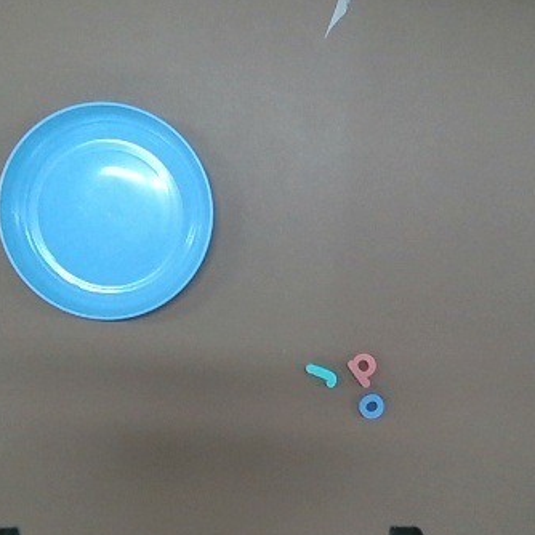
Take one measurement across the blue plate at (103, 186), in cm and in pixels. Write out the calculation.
Actual size ≈ 19.9 cm
Edges: (104, 103), (104, 319)
Size in pixels = 319 - 103 = 216 px
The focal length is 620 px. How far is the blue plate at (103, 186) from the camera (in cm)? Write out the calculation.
Distance = focal length * actual size / size in pixels = 620 * 19.9 / 216 = 57.1 cm
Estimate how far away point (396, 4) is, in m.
0.581
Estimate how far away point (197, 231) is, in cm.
58.6
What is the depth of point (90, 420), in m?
0.620
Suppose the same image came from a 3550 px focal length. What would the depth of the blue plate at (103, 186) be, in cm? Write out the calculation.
Distance = focal length * actual size / size in pixels = 3550 * 19.9 / 216 = 327.1 cm
